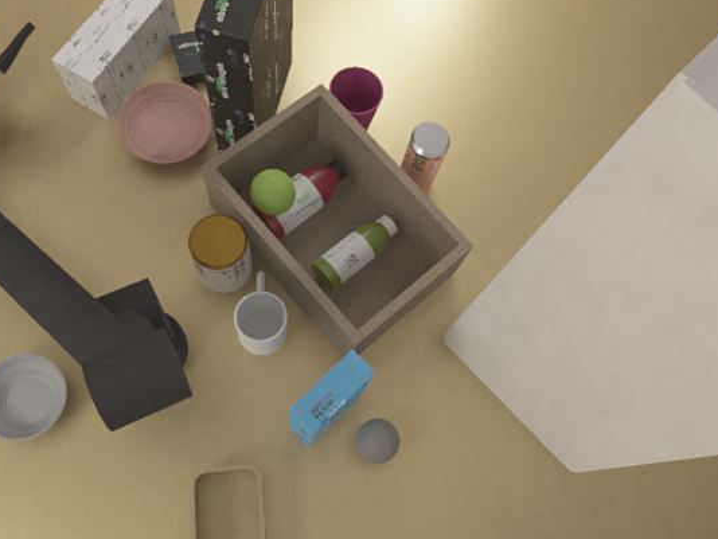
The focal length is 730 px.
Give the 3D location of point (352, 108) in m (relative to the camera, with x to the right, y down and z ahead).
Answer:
(-0.009, -0.244, 1.103)

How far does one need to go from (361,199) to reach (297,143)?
122 millimetres

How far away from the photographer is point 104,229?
101.2 centimetres

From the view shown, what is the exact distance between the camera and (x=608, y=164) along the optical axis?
0.487 m

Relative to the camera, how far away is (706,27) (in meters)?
1.220

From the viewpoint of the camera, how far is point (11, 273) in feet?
2.549

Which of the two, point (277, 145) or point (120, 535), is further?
point (277, 145)

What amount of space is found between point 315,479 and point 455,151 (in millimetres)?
519

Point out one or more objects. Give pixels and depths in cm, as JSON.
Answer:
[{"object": "bottle", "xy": [307, 198], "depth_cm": 99.3}, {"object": "box", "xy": [246, 38], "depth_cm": 77.3}, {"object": "can", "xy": [221, 253], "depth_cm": 90.2}, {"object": "mug", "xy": [261, 320], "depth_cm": 98.8}]

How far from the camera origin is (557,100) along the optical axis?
1147 millimetres

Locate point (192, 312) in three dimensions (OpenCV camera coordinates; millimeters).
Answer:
(-224, 58, 987)

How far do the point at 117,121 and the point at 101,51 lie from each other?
0.315 ft

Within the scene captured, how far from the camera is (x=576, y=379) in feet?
2.485

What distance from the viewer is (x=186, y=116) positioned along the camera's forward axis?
1.073m

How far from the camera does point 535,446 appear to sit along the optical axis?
973 mm

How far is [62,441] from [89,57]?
1.655 ft
